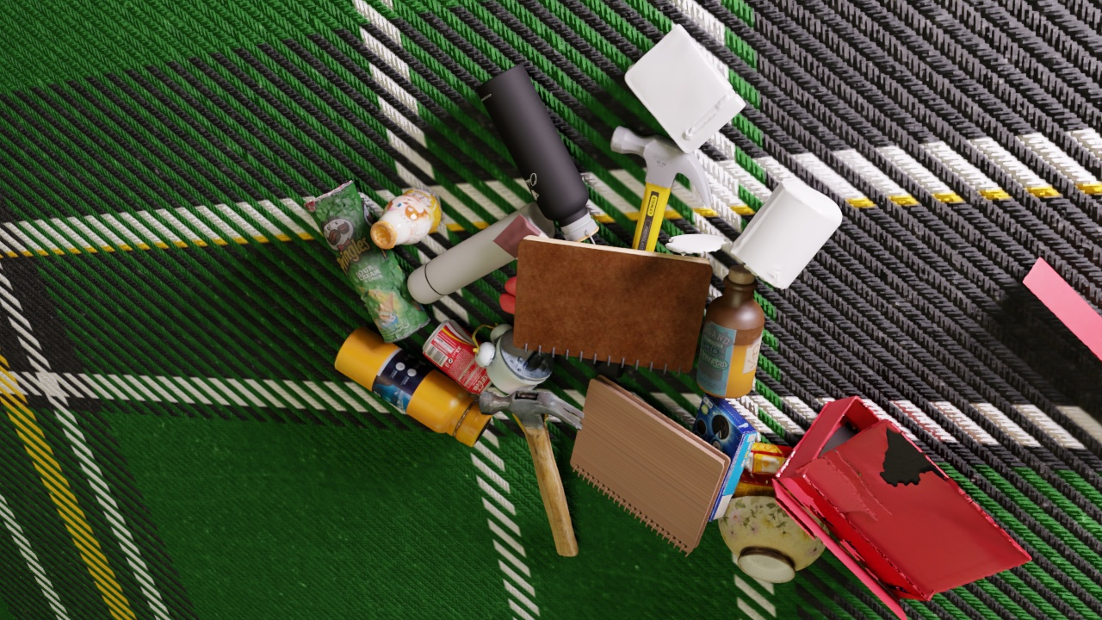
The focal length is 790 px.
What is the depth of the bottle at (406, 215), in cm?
100.5
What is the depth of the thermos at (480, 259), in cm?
102.2
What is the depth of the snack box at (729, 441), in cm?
100.7
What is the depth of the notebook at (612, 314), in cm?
95.8
